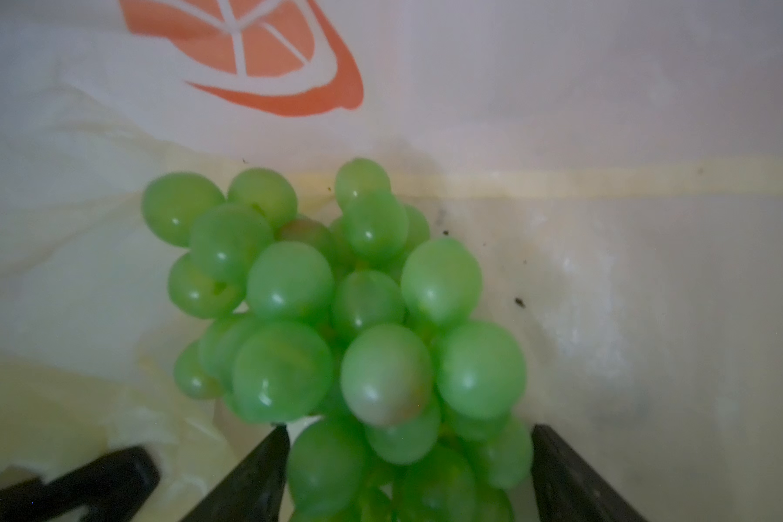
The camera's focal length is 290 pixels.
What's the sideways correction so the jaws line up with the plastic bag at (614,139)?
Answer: 2.9 inches right
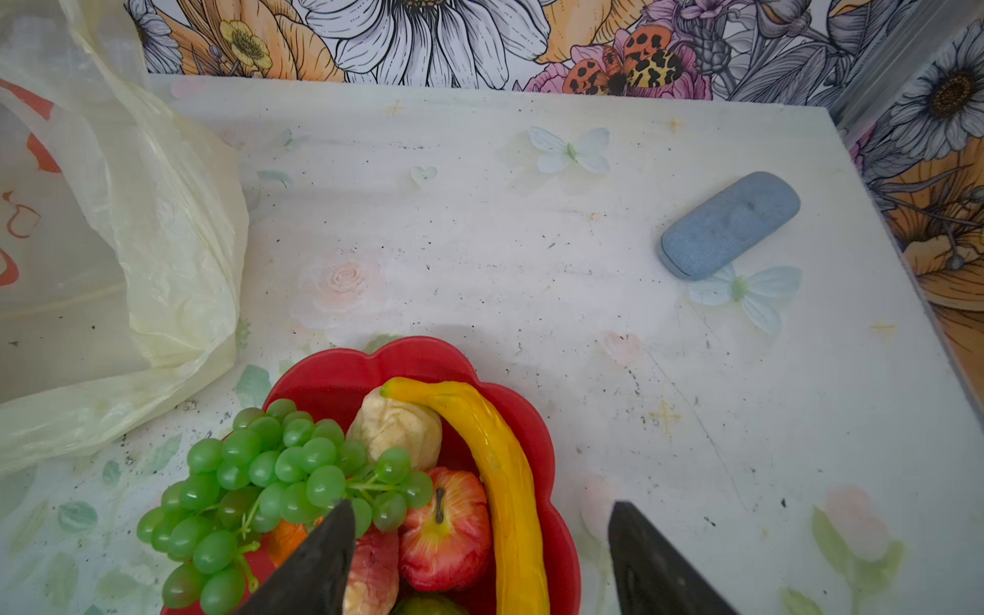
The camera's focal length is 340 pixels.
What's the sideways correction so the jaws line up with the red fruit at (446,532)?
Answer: 0.7 inches left
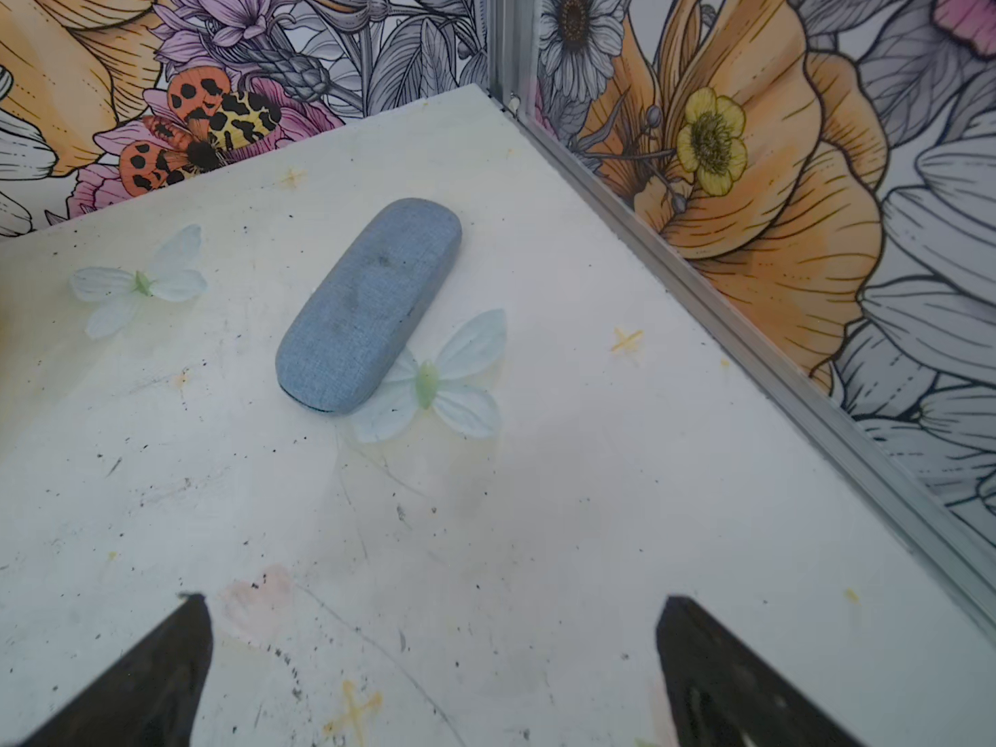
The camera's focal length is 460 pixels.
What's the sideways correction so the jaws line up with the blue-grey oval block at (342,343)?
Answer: 1.9 inches left
